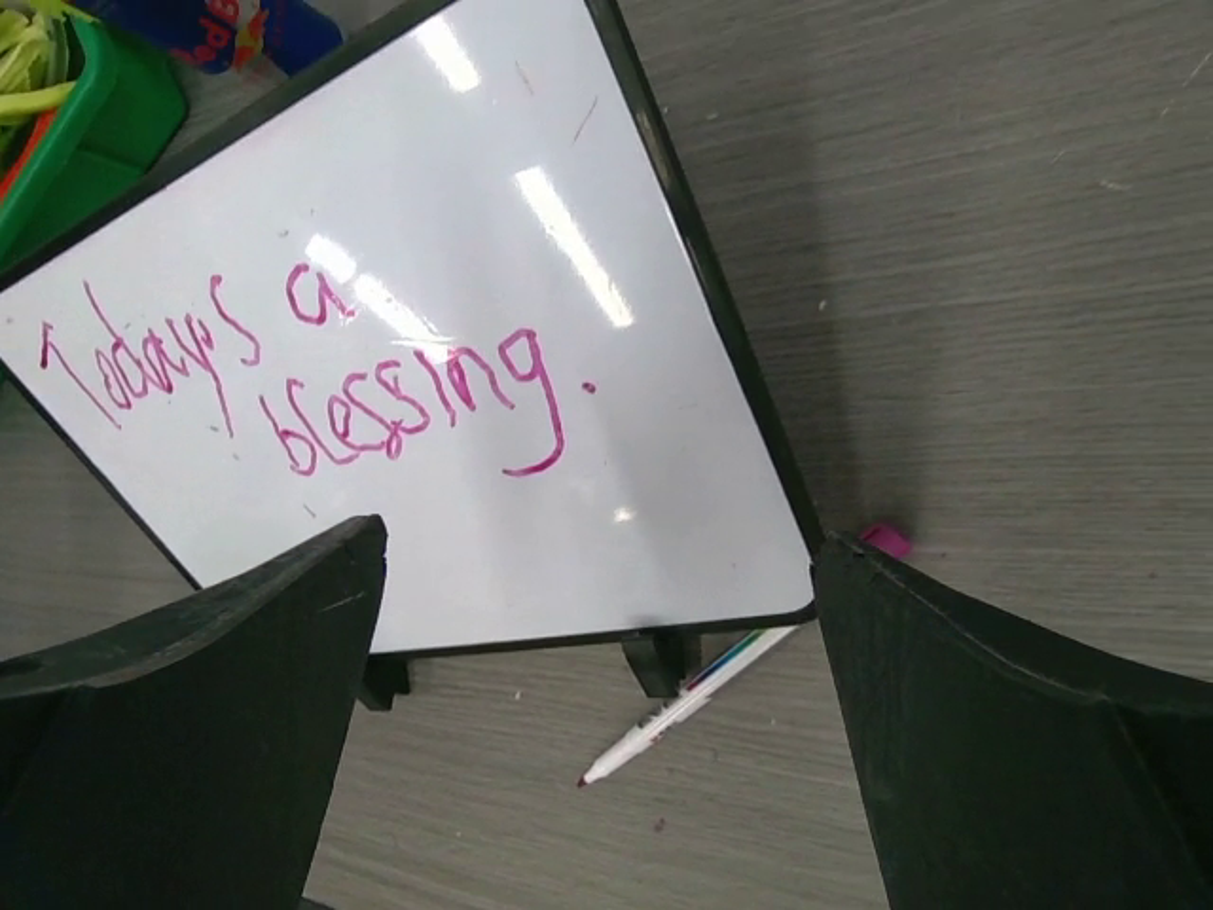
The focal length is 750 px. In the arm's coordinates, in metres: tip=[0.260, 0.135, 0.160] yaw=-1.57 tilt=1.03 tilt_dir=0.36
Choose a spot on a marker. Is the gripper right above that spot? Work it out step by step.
Marker: pixel (730, 664)
Going straight down, the gripper lands at: (756, 527)
Offset right in the picture ≈ -0.023 m
Offset up in the picture ≈ -0.053 m
Picture right, in the arm's axes = (cos(yaw), sin(yaw)) = (cos(-1.57), sin(-1.57)) = (0.001, -1.000)
Picture up, in the arm's axes = (-sin(yaw), cos(yaw)) = (1.000, 0.001)
Move = offset right × picture right + offset up × picture up = -0.023 × (0.001, -1.000) + (-0.053) × (1.000, 0.001) = (-0.053, 0.023) m
Goal = tip + move = (0.260, 0.135) + (-0.053, 0.023) = (0.207, 0.158) m
Distance to move = √((-0.053)² + 0.023²) = 0.058 m
Lined up (within 0.02 m)? 0.058 ≥ 0.02, so no
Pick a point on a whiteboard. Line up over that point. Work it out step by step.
Whiteboard: pixel (419, 304)
Going straight down, the gripper lands at: (756, 527)
Offset right in the picture ≈ -0.085 m
Offset up in the picture ≈ 0.067 m
Picture right, in the arm's axes = (cos(yaw), sin(yaw)) = (cos(-1.57), sin(-1.57)) = (0.001, -1.000)
Picture up, in the arm's axes = (-sin(yaw), cos(yaw)) = (1.000, 0.001)
Move = offset right × picture right + offset up × picture up = -0.085 × (0.001, -1.000) + 0.067 × (1.000, 0.001) = (0.067, 0.085) m
Goal = tip + move = (0.260, 0.135) + (0.067, 0.085) = (0.327, 0.220) m
Distance to move = √(0.067² + 0.085²) = 0.108 m
Lined up to begin with (within 0.02 m)? 0.108 ≥ 0.02, so no
